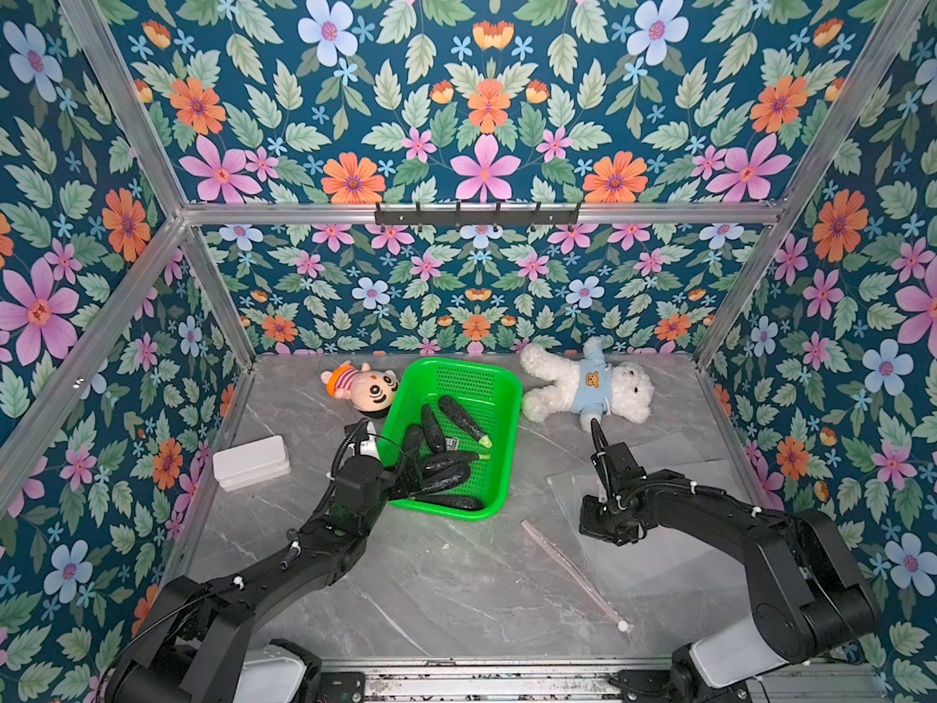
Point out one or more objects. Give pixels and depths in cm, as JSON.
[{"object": "clear zip-top bag pink zipper", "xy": [588, 584], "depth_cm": 86.1}]
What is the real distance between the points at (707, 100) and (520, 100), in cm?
31.6
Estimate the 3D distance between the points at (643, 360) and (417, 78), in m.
0.83
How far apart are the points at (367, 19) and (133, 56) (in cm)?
37.9
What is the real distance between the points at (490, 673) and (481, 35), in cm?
100.4
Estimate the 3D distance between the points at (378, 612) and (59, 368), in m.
0.62
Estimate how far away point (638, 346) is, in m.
1.25
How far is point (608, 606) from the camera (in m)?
0.84
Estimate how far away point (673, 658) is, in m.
0.70
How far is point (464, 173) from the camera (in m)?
0.91
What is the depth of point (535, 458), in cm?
103.9
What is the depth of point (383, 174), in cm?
90.3
